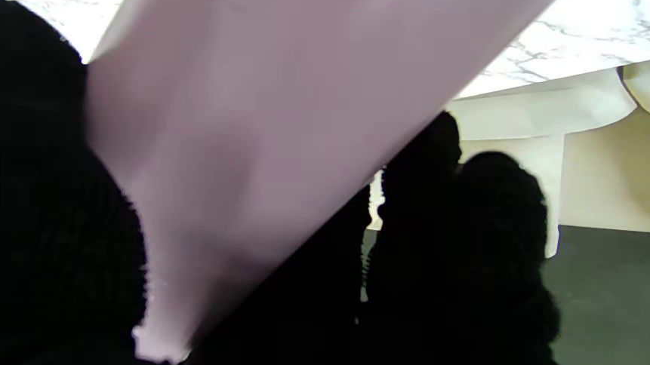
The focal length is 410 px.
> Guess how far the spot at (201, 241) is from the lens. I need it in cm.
9.7 cm.
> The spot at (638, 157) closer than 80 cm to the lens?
Yes.
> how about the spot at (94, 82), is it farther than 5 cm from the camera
Yes.
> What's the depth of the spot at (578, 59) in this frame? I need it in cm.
36.3 cm.
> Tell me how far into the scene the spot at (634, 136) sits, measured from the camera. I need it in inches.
18.6 in.
